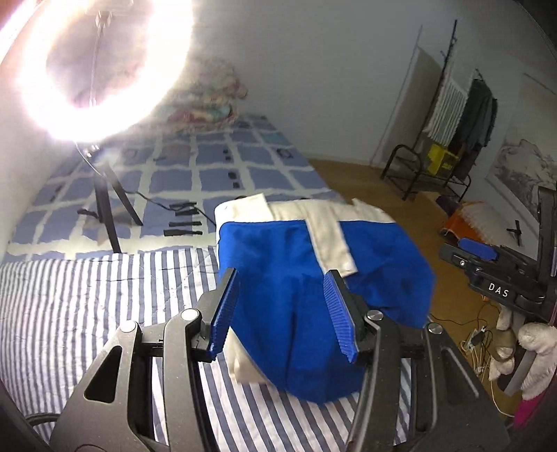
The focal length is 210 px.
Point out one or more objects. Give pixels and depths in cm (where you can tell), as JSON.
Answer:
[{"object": "bed", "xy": [87, 296]}, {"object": "striped quilt", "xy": [69, 312]}, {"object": "tripod", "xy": [106, 209], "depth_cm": 29.1}, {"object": "cable", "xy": [163, 206]}]

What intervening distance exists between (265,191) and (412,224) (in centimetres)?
126.7

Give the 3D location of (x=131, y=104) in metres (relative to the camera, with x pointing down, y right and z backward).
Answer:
(-0.449, -0.560, -0.586)

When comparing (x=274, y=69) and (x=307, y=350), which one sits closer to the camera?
(x=307, y=350)

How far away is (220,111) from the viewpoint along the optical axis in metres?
0.781

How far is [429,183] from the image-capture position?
1892 millimetres

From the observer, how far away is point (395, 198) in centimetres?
157.9

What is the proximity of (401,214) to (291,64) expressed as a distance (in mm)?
1304

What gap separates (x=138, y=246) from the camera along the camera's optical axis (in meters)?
0.345

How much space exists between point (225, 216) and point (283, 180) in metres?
0.393

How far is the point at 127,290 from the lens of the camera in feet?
0.885

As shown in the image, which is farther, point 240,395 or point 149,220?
point 149,220

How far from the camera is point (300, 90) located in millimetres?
1281

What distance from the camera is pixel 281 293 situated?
236 mm

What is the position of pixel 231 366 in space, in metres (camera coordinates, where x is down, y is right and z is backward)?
(0.168, -0.053, -0.203)

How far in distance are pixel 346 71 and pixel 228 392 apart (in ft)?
5.997

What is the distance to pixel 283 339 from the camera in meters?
0.202

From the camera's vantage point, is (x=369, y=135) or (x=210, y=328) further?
(x=369, y=135)
